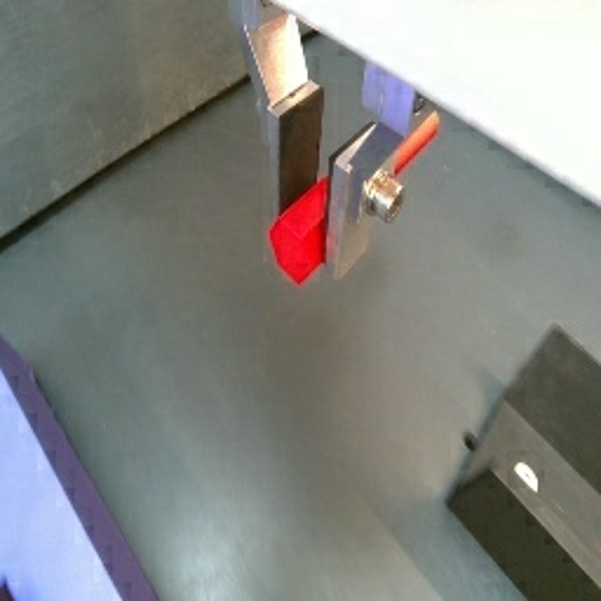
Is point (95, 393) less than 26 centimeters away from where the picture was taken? yes
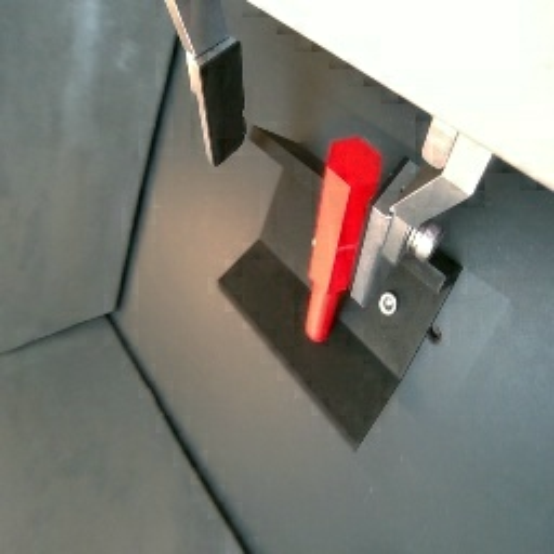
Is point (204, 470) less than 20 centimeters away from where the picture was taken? no
